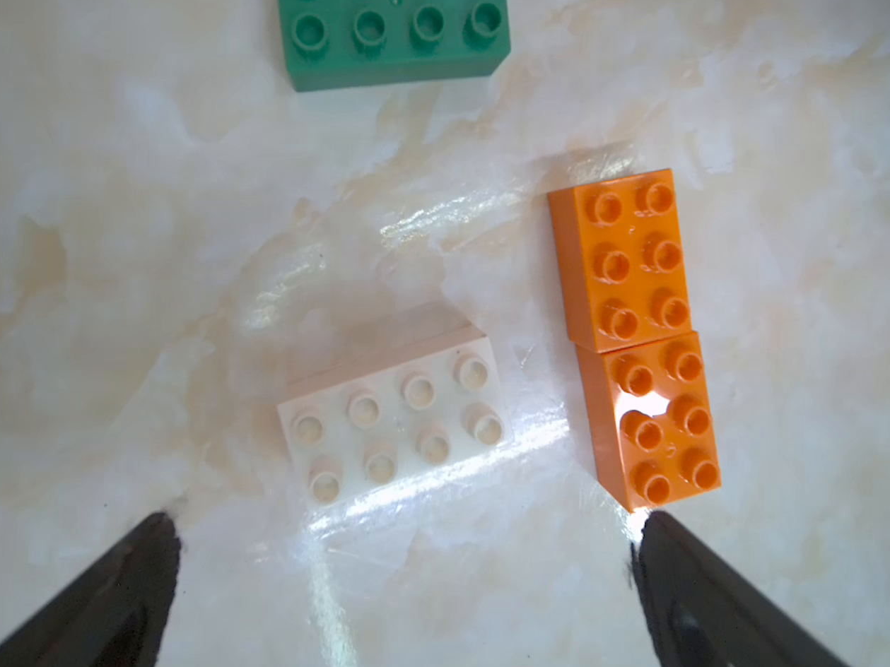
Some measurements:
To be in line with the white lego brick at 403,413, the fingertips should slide 0.003 m to the left.
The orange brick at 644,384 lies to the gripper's right.
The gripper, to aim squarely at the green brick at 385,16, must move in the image up.
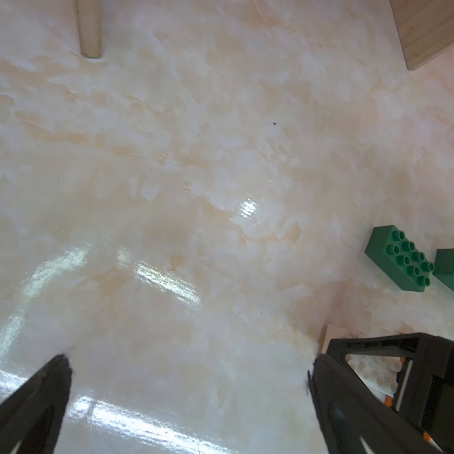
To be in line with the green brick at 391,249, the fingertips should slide 0.187 m to the right.
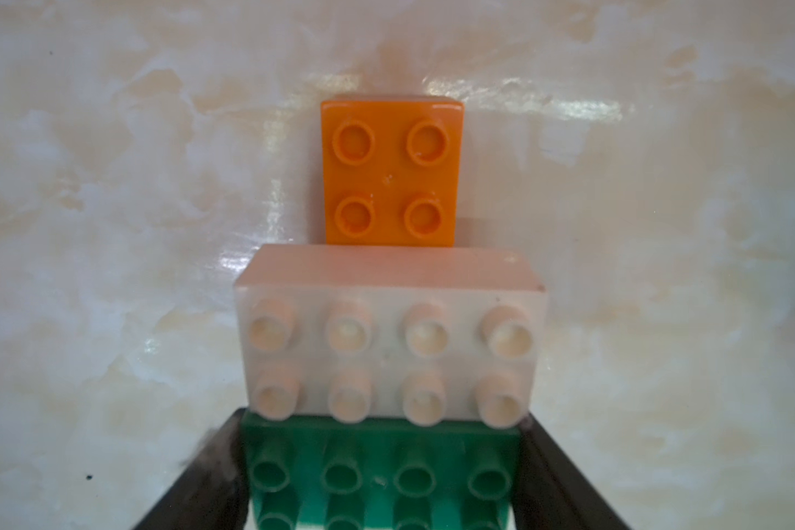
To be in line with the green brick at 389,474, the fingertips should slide 0.003 m to the right.
